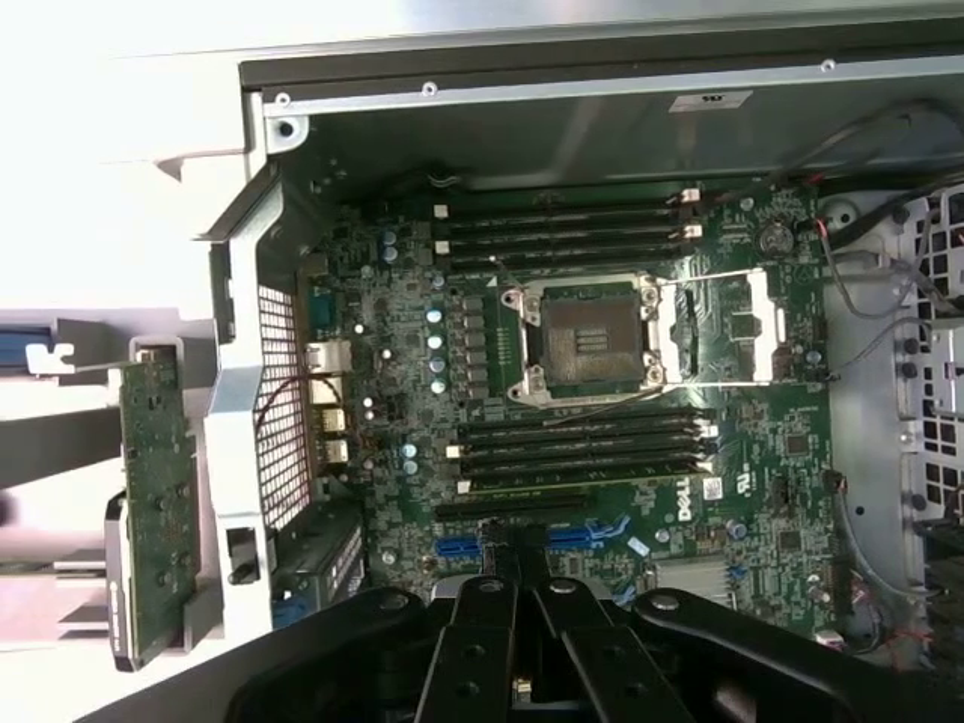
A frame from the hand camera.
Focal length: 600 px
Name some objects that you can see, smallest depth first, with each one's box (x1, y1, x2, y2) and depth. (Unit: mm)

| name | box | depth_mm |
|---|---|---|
| black cable | [709, 98, 964, 208] | 278 |
| green circuit board card | [107, 348, 199, 670] | 304 |
| black cable | [815, 212, 955, 319] | 345 |
| metal CPU socket | [541, 292, 645, 386] | 349 |
| green computer motherboard | [303, 184, 850, 636] | 350 |
| black cable | [848, 602, 886, 655] | 360 |
| black cable | [828, 169, 964, 250] | 365 |

